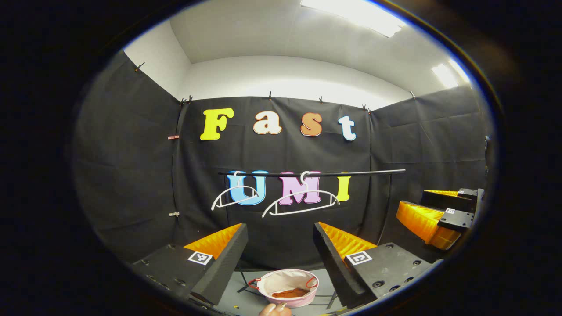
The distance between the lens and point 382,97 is 1.796 m.
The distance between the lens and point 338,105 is 1.256 m.
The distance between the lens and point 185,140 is 1.007 m.
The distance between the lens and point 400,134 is 0.895 m.
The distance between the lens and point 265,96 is 1.183 m.
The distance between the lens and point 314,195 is 1.092 m.
